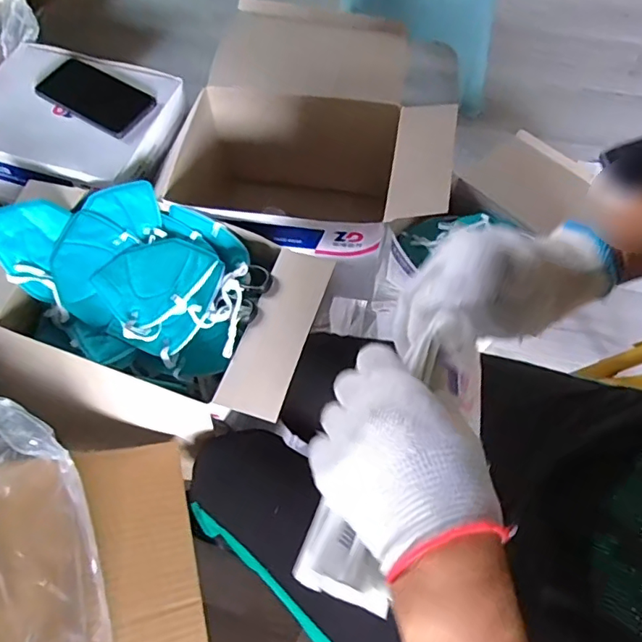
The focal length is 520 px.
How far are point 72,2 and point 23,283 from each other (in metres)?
1.372

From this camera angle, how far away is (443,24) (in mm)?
1235

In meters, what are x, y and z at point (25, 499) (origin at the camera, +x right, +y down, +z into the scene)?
(-0.255, 0.154, 0.447)

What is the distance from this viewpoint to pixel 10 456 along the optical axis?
0.468m

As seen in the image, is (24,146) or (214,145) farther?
(214,145)

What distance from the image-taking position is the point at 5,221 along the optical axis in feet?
1.857

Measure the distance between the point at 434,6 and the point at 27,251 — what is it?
1.080m

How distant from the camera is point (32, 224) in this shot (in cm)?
58.5

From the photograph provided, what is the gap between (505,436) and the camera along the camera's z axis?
40.8 centimetres

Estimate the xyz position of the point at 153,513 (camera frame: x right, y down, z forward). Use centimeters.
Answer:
(-16.5, 19.0, 51.0)

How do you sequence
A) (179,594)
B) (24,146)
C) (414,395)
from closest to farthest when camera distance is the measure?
(414,395) < (179,594) < (24,146)

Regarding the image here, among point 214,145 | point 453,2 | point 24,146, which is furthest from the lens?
point 453,2

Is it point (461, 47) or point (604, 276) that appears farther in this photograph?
point (461, 47)

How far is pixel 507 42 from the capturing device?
4.711ft

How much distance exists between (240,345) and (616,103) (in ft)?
4.678

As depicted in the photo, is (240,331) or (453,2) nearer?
(240,331)

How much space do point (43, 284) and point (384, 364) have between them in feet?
1.509

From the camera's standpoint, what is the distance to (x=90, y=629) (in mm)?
432

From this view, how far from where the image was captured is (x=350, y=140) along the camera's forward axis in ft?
2.456

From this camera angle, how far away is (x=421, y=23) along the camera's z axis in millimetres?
1237

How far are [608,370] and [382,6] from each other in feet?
3.231

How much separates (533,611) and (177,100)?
0.694m

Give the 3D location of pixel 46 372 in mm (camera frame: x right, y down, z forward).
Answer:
(-297, 56, 560)
